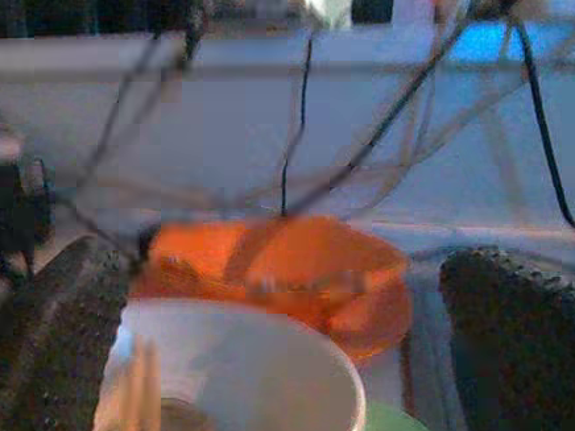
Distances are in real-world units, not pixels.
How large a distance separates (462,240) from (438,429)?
0.293 meters

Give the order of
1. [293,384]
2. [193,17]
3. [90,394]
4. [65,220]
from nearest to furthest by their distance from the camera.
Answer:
[90,394] < [293,384] < [193,17] < [65,220]

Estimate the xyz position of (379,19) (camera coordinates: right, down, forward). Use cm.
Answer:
(9.6, -20.8, 57.5)

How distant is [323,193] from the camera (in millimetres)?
568

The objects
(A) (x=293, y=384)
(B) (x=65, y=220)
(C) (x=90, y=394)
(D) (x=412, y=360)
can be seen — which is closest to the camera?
(C) (x=90, y=394)

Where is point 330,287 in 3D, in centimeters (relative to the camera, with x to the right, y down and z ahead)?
(2.1, 3.7, 27.1)

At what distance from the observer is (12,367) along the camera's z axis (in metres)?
0.060

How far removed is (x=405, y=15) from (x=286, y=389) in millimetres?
459

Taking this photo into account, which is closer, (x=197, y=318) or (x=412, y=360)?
(x=197, y=318)

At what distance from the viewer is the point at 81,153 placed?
2.004 feet

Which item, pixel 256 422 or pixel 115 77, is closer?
pixel 256 422

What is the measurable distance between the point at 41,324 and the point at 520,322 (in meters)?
0.067

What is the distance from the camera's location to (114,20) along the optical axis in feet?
2.068

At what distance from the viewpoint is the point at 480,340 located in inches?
3.52

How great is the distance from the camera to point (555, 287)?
0.245 feet

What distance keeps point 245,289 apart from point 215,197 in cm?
27.9

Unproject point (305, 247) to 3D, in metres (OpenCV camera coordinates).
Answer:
(0.015, 0.028, 0.473)

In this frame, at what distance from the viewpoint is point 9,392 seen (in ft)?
0.192

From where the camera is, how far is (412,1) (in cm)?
56.4

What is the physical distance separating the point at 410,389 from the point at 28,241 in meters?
0.431

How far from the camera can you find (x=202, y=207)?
59.0cm

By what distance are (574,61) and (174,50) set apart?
0.379m
